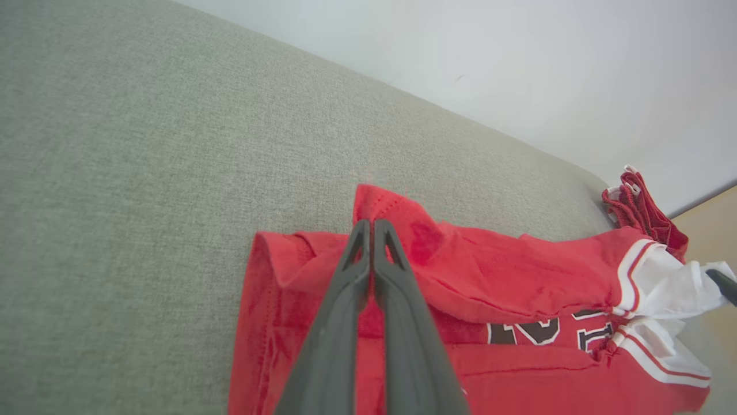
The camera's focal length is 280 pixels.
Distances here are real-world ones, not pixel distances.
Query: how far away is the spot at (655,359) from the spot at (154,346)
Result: ~334 mm
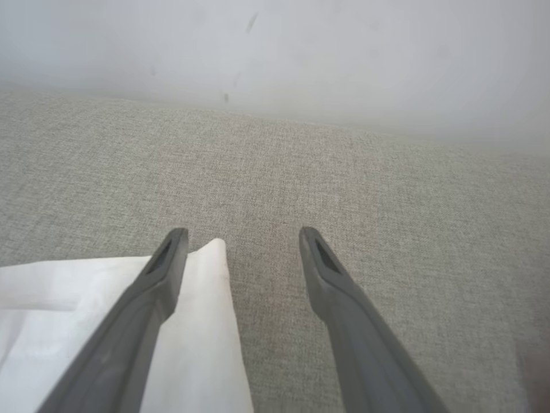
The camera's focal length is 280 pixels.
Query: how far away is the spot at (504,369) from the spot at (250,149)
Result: ~160 mm
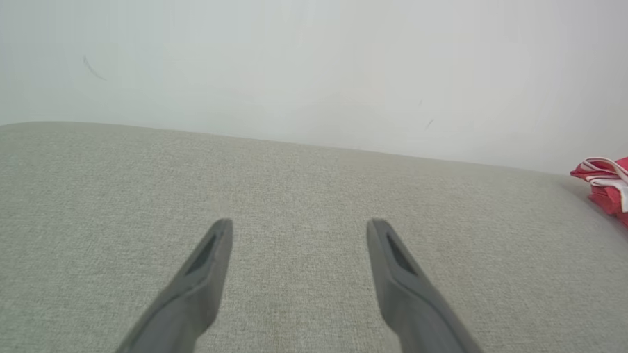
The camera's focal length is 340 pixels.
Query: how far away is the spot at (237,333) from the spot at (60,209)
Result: ~175 mm
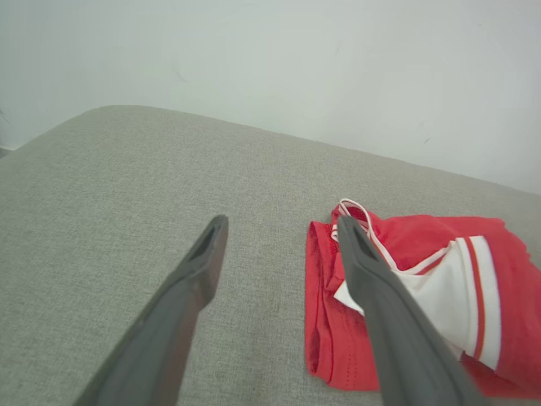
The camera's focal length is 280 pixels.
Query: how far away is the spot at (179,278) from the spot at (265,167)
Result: ~262 mm
